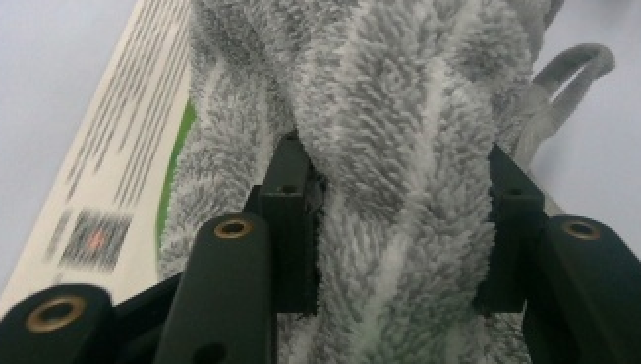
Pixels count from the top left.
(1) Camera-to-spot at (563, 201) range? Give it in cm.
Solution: roughly 14.6 centimetres
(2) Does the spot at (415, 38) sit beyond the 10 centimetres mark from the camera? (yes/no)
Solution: no
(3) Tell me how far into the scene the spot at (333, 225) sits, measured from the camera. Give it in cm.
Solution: roughly 8.1 centimetres
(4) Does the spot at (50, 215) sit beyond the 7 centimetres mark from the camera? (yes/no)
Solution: yes
